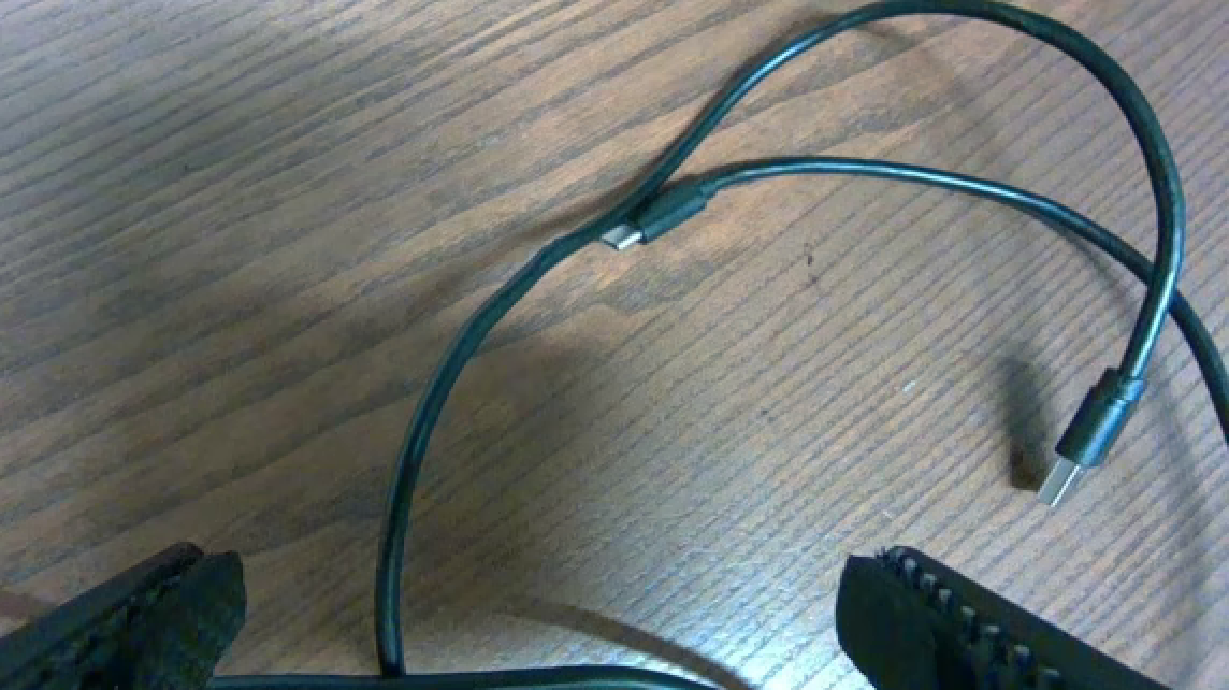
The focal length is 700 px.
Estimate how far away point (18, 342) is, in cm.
16.4
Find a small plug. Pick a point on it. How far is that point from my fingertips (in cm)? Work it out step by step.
Where the fingertips would meet: at (540, 588), depth ~ 9.5 cm
Small plug: at (1111, 400), depth ~ 16.2 cm
Ahead = object depth - fingertip depth = 16.2 - 9.5 = 6.7 cm
Right of the fingertips ~ 13.4 cm
Down from the fingertips ~ -2.0 cm
Total distance = sqrt(ahead**2 + right**2 + down**2) = sqrt(6.7**2 + 13.4**2 + (-2.0)**2) = 15.1 cm
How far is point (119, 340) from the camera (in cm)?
16.7
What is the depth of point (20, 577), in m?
0.151
